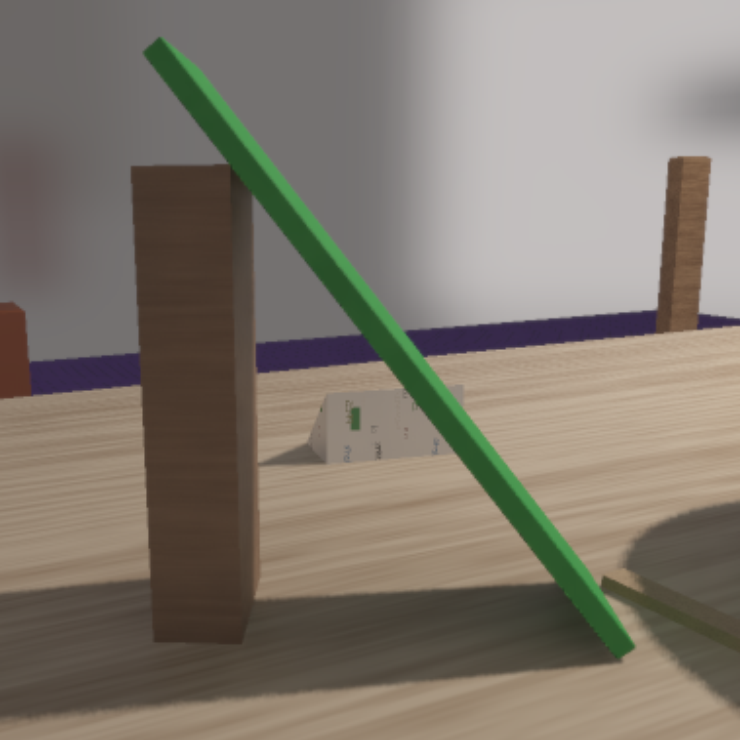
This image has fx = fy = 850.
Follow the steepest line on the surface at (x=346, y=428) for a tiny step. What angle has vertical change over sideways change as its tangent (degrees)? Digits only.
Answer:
90
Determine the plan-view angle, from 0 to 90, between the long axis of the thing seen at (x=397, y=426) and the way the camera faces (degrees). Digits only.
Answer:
71
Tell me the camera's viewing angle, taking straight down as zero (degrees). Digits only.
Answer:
79
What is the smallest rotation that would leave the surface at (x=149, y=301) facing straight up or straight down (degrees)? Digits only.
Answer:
90
